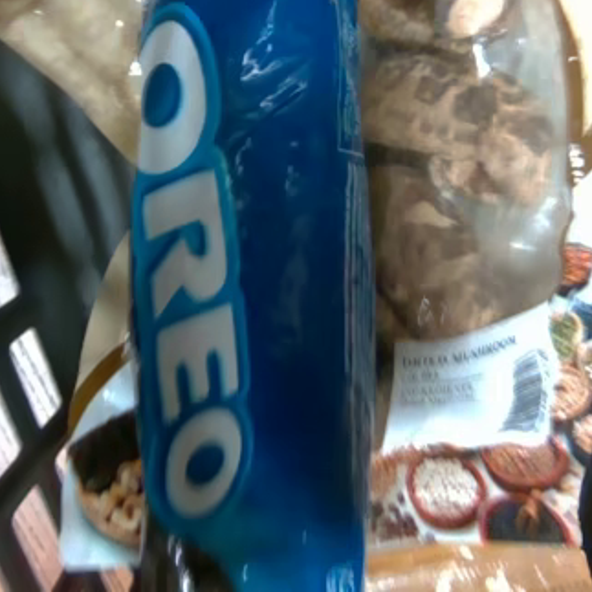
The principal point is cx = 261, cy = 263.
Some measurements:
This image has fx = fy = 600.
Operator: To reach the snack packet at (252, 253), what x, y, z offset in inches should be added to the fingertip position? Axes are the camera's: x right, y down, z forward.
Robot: (0.0, -1.4, 0.1)
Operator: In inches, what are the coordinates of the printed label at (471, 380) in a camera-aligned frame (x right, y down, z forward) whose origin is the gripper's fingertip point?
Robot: (2.0, -0.3, 1.7)
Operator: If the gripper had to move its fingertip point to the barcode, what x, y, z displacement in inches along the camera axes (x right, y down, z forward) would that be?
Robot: (2.6, 0.0, 1.9)
